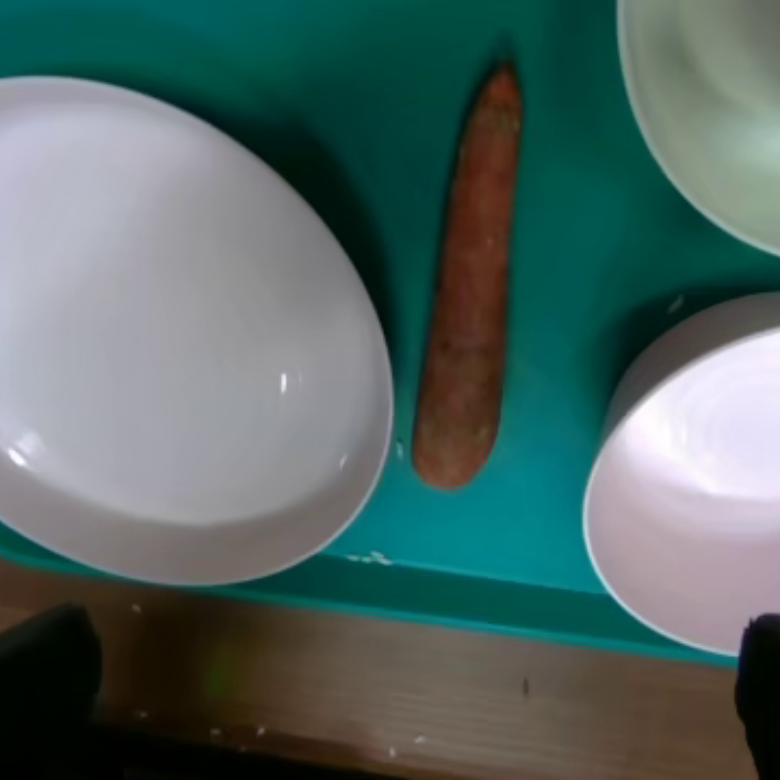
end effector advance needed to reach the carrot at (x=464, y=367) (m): 0.123
